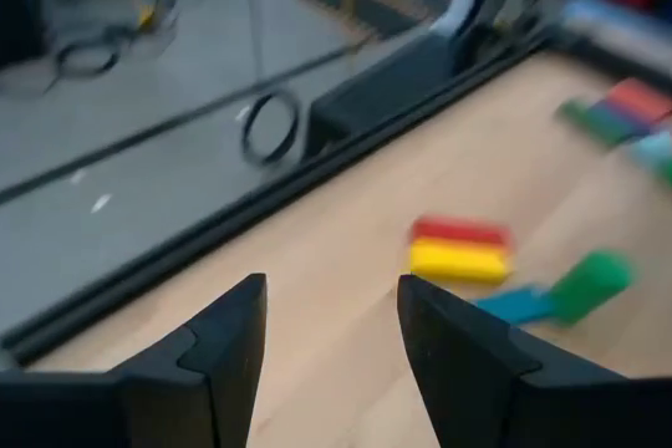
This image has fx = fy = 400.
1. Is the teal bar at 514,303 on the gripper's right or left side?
right
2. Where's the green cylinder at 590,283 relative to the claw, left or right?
right
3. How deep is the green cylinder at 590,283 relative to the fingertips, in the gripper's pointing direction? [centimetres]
14.4 cm
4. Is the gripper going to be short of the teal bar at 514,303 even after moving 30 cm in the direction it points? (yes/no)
no
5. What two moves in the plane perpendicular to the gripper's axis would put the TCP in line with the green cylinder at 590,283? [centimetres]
right 18.8 cm; down 7.1 cm
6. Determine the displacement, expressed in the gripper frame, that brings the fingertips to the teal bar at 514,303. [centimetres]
right 15.2 cm; down 9.8 cm; forward 16.4 cm
